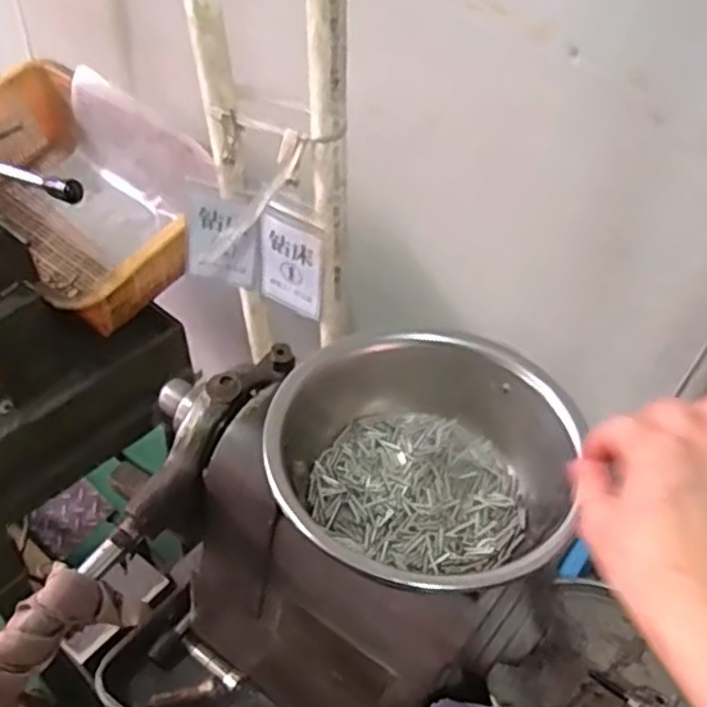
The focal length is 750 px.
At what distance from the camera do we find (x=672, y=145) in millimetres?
762

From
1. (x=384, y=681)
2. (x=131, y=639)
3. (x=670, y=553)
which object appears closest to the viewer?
(x=670, y=553)

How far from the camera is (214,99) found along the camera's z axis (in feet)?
2.008

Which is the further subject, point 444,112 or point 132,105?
point 132,105

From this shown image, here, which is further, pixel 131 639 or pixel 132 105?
pixel 132 105

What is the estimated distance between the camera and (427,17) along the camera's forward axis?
809mm

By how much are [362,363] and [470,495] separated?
4.16 inches

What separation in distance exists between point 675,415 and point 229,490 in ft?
0.915

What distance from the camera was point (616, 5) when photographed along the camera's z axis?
0.759 m

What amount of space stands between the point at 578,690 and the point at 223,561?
272 millimetres

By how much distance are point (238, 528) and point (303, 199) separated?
26.4 cm

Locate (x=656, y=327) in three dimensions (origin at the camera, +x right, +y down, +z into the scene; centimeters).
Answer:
(30.6, -1.5, 83.7)

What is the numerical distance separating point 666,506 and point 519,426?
0.501 ft

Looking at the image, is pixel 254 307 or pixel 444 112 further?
pixel 444 112

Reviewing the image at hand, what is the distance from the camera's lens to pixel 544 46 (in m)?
0.790

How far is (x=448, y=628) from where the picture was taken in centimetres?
44.1

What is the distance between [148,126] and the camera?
1.006m

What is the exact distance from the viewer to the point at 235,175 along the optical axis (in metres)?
0.655

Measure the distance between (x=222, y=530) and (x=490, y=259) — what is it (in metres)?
0.470

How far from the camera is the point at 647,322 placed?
0.838 meters

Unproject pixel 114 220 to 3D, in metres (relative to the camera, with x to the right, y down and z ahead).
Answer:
(-0.336, -0.174, 1.087)

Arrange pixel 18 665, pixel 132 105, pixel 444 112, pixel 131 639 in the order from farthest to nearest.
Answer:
pixel 132 105 > pixel 444 112 > pixel 131 639 > pixel 18 665

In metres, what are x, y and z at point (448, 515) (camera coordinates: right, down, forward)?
(0.057, 0.101, 0.457)
